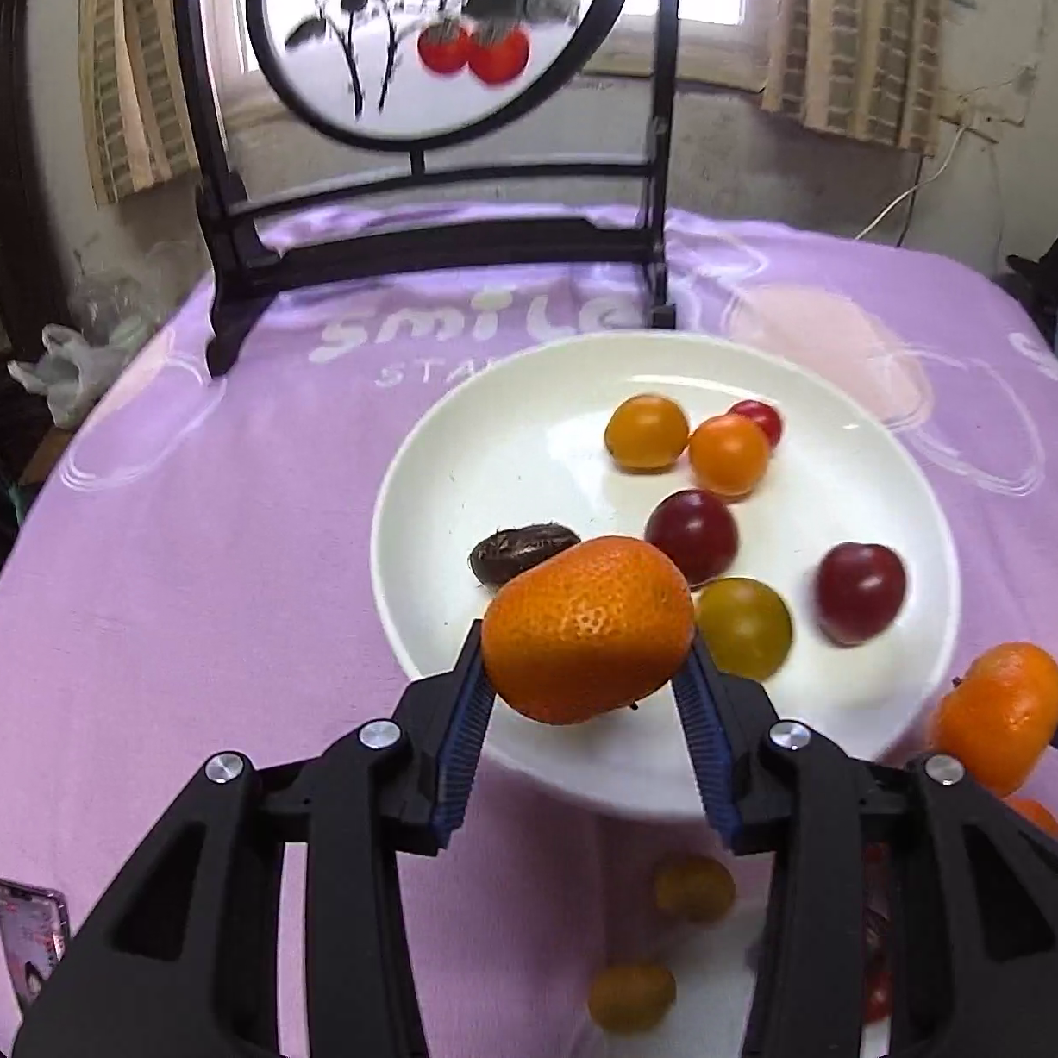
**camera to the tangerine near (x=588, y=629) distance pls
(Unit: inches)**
4

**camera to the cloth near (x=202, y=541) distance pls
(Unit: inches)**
9

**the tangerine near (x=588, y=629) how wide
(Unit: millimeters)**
43

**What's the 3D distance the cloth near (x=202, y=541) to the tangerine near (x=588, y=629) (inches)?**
10

